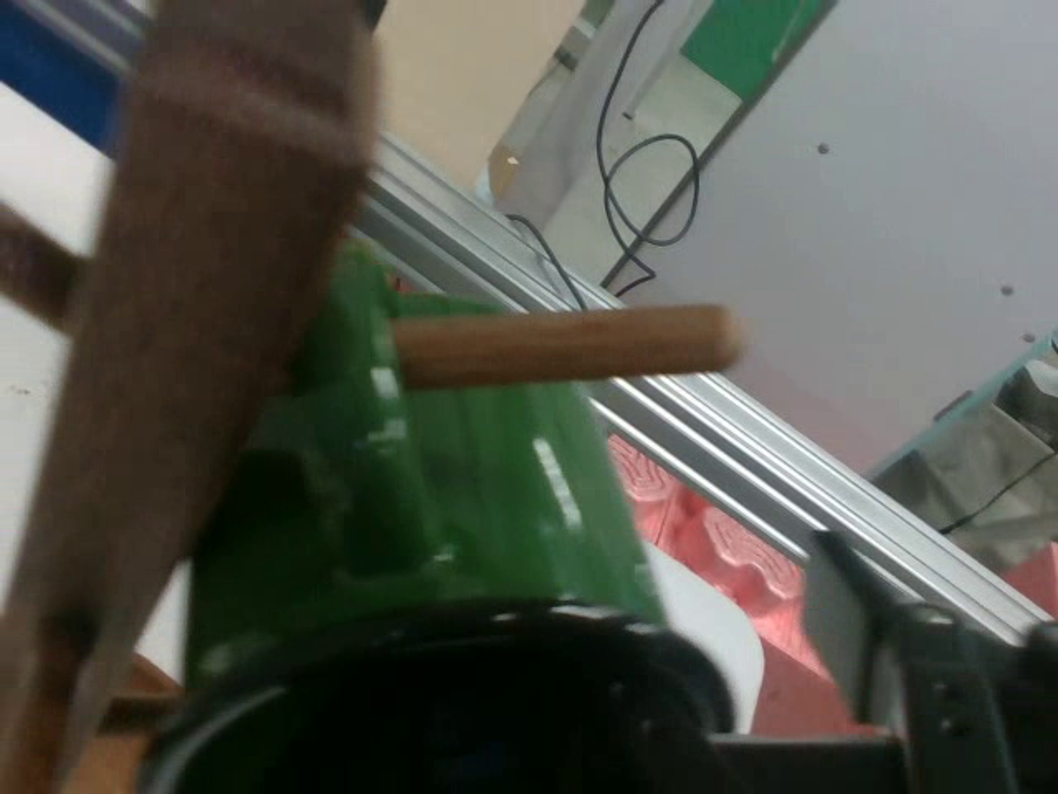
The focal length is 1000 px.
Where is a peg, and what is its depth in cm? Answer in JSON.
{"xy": [562, 346], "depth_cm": 12.6}
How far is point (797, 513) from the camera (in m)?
0.712
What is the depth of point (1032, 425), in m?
1.794
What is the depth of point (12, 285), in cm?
11.4
